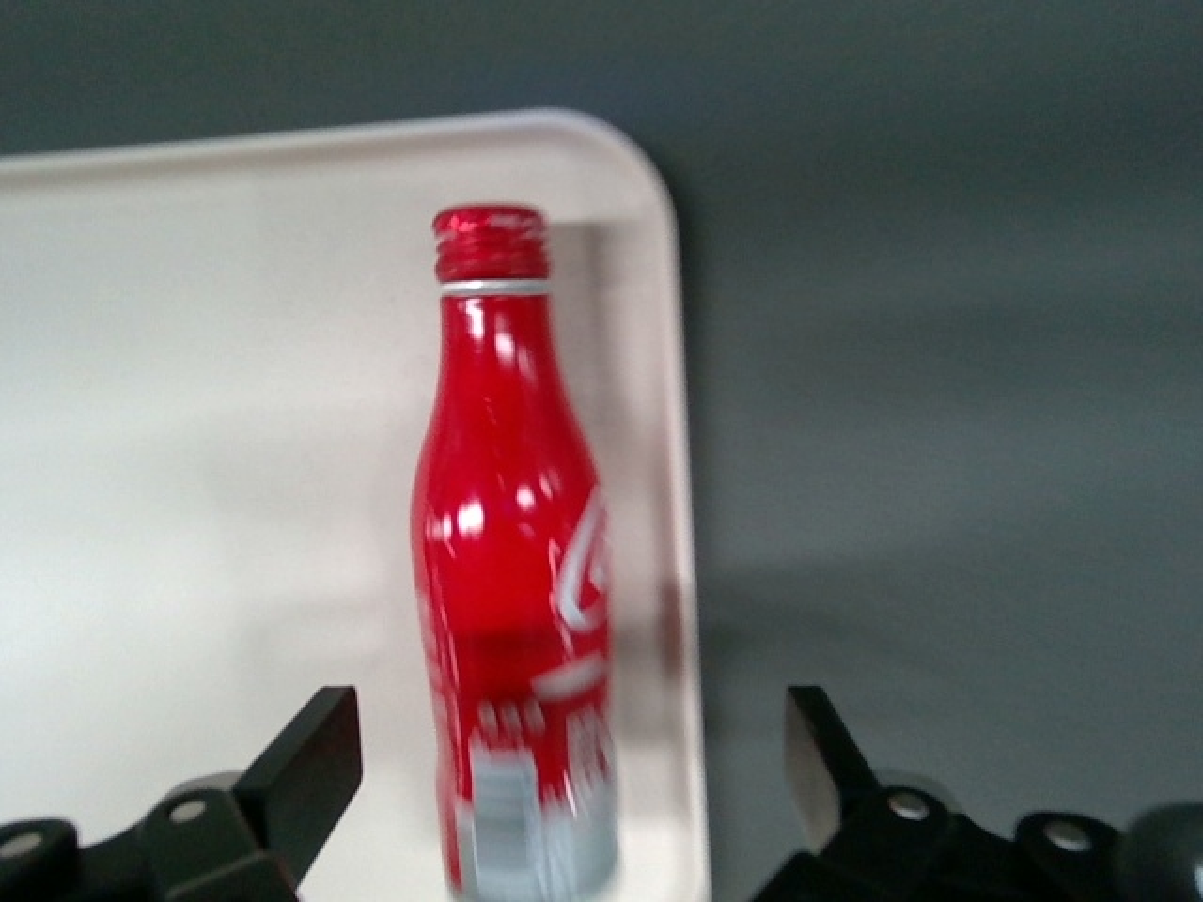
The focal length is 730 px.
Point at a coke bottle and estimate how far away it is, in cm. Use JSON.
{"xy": [504, 562], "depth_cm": 17.5}
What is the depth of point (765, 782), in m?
0.24
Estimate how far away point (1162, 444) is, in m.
0.21
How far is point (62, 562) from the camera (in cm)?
23.7
